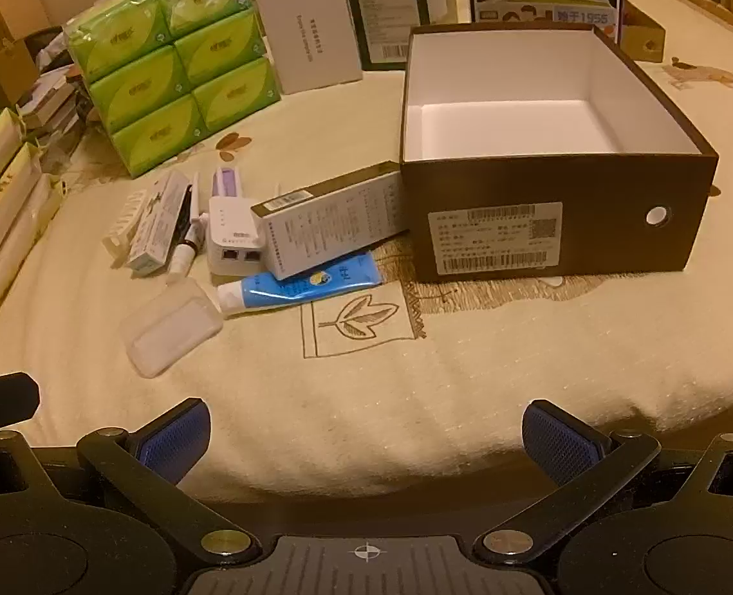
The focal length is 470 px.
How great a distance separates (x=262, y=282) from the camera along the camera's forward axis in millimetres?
406

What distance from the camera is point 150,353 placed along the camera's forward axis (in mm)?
396

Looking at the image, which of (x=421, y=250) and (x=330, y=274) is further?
(x=330, y=274)

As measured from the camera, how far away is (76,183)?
0.68m

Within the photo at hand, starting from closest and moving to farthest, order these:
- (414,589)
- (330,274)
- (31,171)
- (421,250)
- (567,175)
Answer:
(414,589), (567,175), (421,250), (330,274), (31,171)

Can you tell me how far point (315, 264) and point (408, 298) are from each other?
0.09m

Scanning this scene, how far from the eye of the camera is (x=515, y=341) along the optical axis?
1.147 ft

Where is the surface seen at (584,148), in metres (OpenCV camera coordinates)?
(0.254, -0.172, 0.503)

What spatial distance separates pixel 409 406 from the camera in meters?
0.33

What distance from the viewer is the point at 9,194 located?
53.7 cm

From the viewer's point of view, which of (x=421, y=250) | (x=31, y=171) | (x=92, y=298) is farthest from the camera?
(x=31, y=171)

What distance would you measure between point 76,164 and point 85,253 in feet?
1.02

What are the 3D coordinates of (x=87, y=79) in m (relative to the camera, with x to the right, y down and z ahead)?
(-0.373, -0.291, 0.519)

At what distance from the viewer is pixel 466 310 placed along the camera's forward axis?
1.230 feet

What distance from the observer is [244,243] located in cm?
41.8

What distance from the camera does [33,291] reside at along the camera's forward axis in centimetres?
50.4

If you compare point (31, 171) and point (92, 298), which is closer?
point (92, 298)

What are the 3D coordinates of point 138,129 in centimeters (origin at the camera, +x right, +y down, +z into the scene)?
(-32.4, -23.8, 60.1)

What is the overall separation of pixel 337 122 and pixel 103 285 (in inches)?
14.68

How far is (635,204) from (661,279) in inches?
3.37

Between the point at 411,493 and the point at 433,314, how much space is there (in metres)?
0.14

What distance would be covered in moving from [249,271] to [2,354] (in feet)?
1.07

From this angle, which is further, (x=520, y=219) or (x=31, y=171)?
(x=31, y=171)
